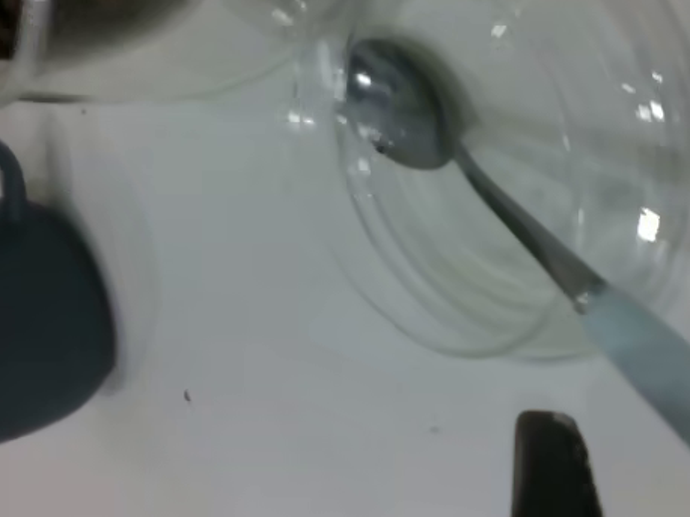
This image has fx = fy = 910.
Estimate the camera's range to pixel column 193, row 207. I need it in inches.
~11.3 in
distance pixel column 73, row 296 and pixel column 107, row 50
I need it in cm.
~19.7 cm
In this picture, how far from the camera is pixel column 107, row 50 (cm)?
~16.8 cm
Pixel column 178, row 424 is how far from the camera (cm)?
~34.8 cm
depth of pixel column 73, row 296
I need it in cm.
~34.9 cm
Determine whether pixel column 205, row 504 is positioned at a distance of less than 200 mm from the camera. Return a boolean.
false
